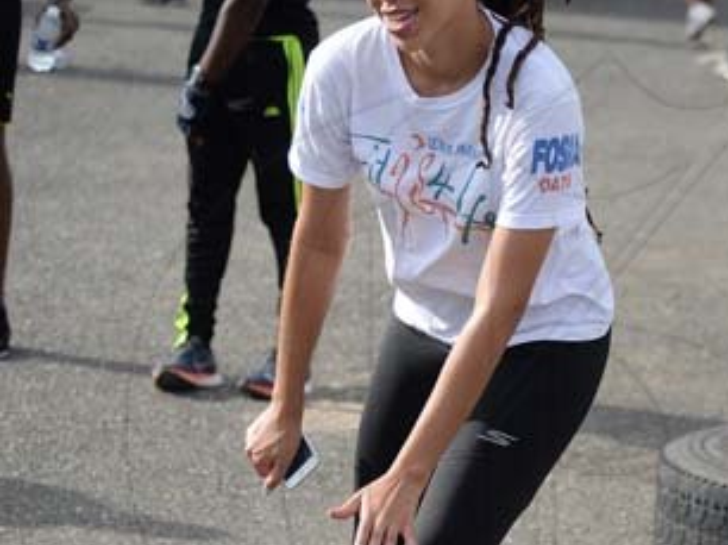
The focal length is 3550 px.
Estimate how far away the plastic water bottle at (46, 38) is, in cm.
1173.3
